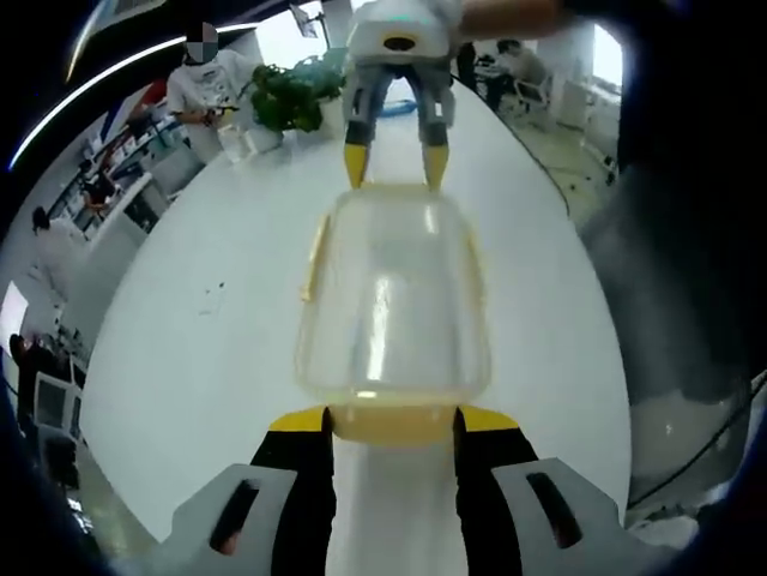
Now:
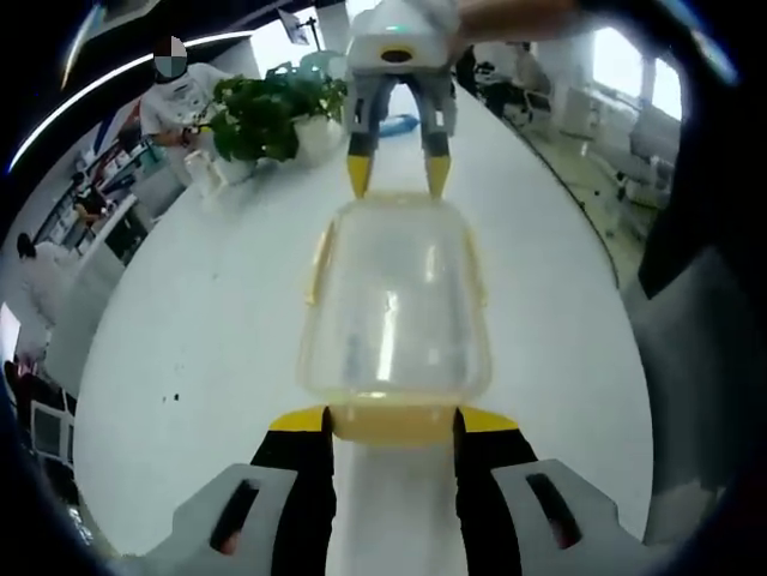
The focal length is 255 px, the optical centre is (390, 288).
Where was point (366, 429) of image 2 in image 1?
moved
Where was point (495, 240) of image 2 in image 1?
[466, 176]
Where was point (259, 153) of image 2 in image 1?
[286, 126]
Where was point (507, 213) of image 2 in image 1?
[477, 162]
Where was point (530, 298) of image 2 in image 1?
[489, 205]
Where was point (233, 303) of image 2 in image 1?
[275, 218]
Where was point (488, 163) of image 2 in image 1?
[468, 134]
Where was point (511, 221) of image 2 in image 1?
[479, 166]
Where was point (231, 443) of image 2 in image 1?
[270, 300]
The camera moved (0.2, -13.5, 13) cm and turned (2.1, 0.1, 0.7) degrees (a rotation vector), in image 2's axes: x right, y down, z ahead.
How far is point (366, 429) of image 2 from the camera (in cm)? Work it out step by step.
Match in image 1: it moved, so can't triangulate
Estimated depth ≈ 10.1 cm
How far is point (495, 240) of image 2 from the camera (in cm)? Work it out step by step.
Match in image 1: (466, 176)
Lens distortion: too large to triangulate
Estimated depth ≈ 31.2 cm
